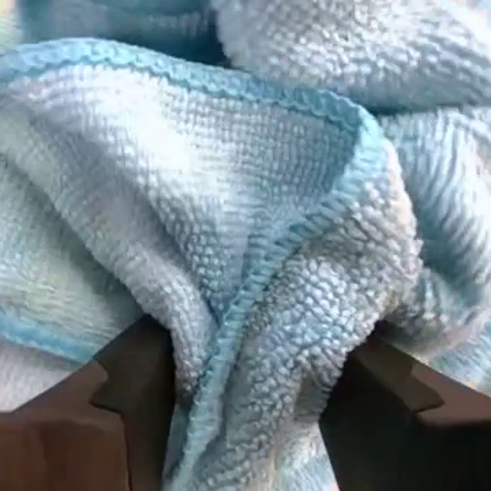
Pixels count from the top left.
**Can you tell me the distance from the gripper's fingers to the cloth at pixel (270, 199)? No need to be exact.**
4 cm

